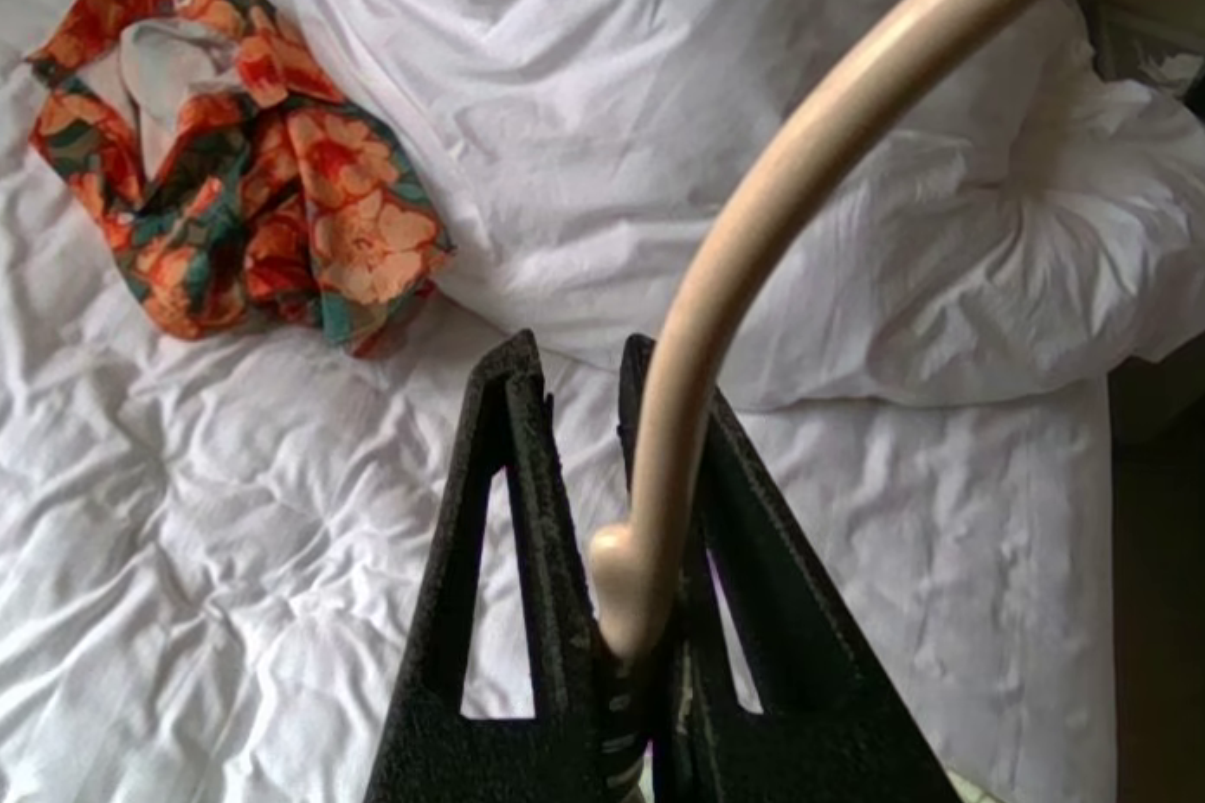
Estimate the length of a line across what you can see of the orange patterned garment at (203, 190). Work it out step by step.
Real span ≈ 22.8 cm
Edge pixels: (116, 269), (329, 78)
Span in pixels = √((329 - 116)² + (269 - 78)²) = 286 px
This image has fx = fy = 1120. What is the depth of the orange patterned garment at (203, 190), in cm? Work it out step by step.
Depth = focal length × real span / span in pixels = 1120 × 22.8 / 286 = 89.3 cm
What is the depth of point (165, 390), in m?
0.84
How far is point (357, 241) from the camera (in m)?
0.84
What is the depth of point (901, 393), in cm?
91.7
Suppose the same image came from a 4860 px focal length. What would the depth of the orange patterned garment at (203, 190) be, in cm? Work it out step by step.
Depth = focal length × real span / span in pixels = 4860 × 22.8 / 286 = 387.4 cm
